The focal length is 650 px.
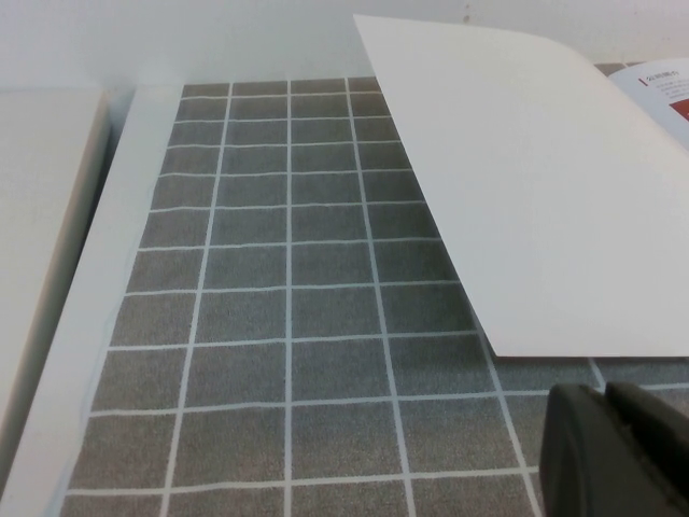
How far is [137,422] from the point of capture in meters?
0.31

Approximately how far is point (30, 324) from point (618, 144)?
377mm

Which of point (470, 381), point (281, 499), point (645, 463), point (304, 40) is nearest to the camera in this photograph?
point (645, 463)

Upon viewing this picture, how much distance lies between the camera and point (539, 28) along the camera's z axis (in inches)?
23.63

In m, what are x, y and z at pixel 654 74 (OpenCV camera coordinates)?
(0.260, -0.160, 0.544)

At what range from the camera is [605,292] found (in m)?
0.34

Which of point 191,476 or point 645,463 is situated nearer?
point 645,463

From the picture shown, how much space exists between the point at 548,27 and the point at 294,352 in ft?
1.41

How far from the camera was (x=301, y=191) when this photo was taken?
0.46m

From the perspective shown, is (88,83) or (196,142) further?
(88,83)

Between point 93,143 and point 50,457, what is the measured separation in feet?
1.04

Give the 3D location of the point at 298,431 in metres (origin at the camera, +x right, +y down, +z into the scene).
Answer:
(-0.019, 0.076, 0.301)

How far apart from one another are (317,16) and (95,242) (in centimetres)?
28.8

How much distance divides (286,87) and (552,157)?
0.914 feet

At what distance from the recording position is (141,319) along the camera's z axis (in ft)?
1.19

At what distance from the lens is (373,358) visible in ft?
1.10

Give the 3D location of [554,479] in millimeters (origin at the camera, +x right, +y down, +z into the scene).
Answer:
(35, 34, 106)

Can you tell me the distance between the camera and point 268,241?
0.42 meters

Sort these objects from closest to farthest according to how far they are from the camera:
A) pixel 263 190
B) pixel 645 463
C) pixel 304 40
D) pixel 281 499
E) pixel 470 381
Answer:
pixel 645 463 → pixel 281 499 → pixel 470 381 → pixel 263 190 → pixel 304 40

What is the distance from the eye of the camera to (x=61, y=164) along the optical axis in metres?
0.51

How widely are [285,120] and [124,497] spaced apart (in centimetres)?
35.3

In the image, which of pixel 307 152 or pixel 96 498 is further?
pixel 307 152

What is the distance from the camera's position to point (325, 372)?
32.8 cm
